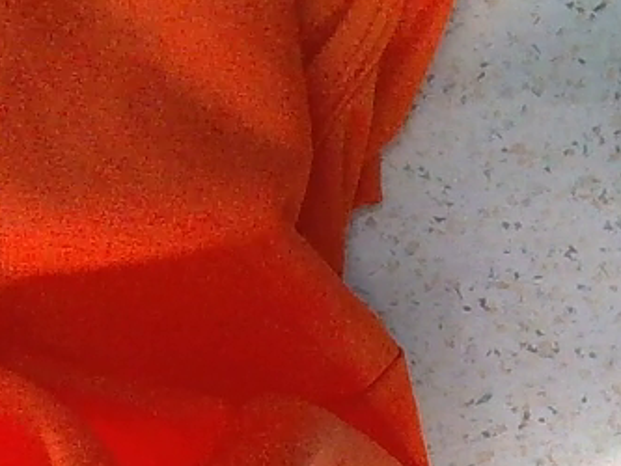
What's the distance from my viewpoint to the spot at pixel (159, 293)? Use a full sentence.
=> From the viewpoint of this photo, the spot at pixel (159, 293) is 163 mm away.
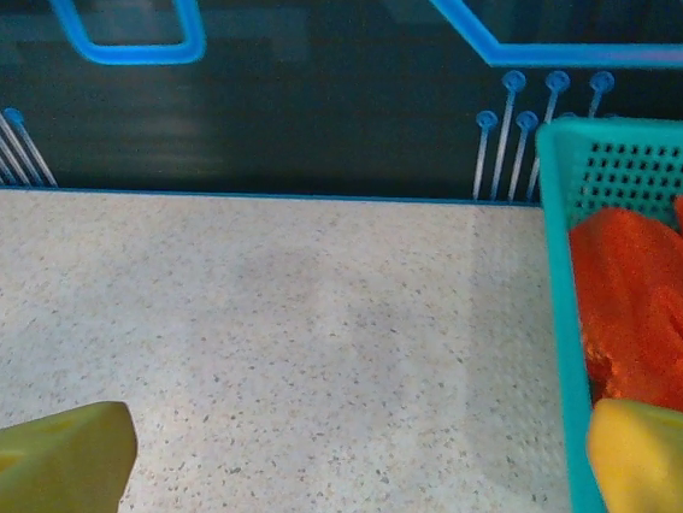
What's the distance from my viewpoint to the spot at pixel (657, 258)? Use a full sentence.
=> From the viewpoint of this photo, the spot at pixel (657, 258) is 327 mm away.
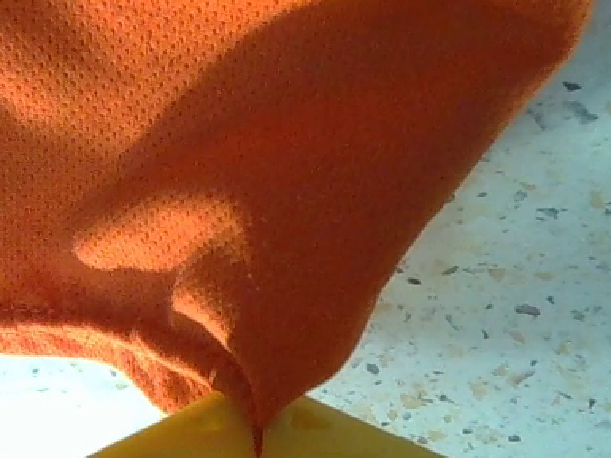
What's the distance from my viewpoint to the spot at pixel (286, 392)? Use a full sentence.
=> From the viewpoint of this photo, the spot at pixel (286, 392) is 94 mm away.
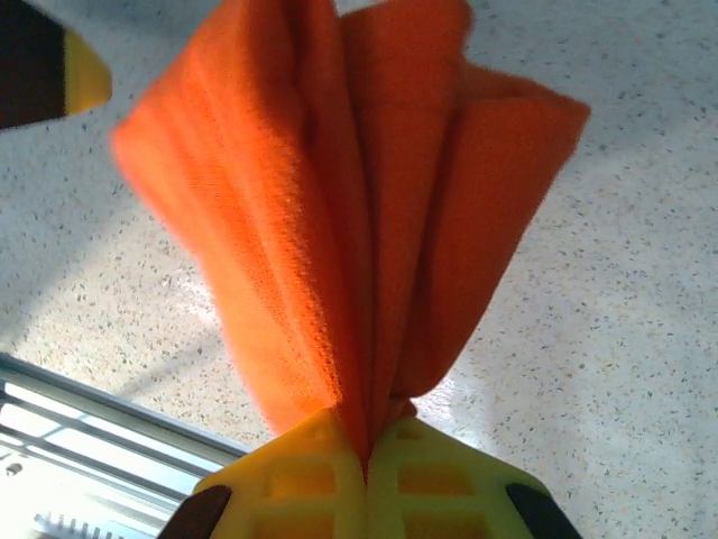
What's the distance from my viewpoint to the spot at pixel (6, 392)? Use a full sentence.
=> From the viewpoint of this photo, the spot at pixel (6, 392) is 352 mm away.
